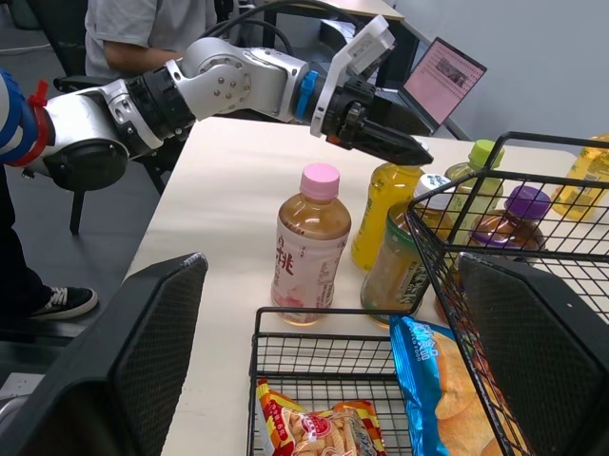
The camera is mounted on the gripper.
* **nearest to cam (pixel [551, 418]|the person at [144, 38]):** Pixel [551, 418]
